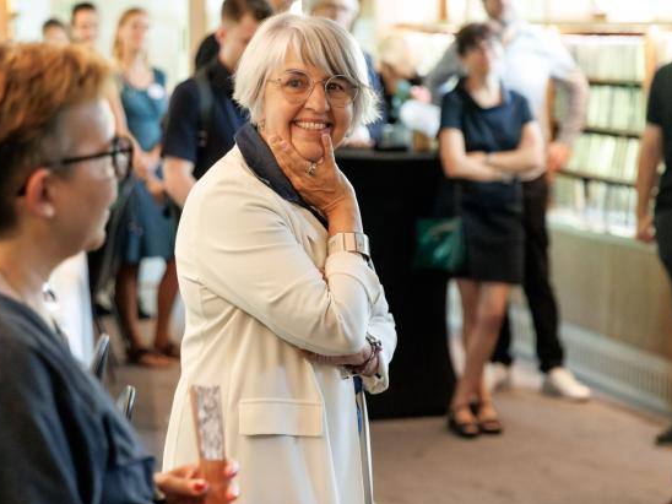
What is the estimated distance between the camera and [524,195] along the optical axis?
678 centimetres

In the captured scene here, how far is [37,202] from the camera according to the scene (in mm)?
1464

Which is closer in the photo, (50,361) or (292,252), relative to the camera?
(50,361)

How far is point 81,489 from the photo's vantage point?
147 centimetres

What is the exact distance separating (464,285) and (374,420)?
0.74 meters

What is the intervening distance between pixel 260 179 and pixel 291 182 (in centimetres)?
6

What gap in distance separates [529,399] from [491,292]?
3.27 ft

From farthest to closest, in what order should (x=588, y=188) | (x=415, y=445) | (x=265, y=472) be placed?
1. (x=588, y=188)
2. (x=415, y=445)
3. (x=265, y=472)

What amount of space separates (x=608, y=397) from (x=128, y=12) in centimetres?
338

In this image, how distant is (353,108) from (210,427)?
123cm

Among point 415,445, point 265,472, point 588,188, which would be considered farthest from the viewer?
point 588,188

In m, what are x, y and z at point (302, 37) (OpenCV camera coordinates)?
(-0.06, -0.39, 2.74)

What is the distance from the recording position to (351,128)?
2.84 metres

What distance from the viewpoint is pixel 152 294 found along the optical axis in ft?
32.7

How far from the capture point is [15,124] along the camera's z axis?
4.69 feet

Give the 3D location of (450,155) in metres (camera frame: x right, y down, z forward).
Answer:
(0.46, -0.39, 6.14)

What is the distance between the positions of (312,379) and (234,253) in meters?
0.26

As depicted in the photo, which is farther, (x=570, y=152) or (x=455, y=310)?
(x=455, y=310)

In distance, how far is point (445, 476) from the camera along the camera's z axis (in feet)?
19.1

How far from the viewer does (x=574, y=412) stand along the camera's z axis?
685 centimetres

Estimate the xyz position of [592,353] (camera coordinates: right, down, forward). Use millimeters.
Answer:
(1250, 496, 7416)

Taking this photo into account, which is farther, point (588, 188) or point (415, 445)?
point (588, 188)

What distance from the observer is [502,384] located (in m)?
7.30
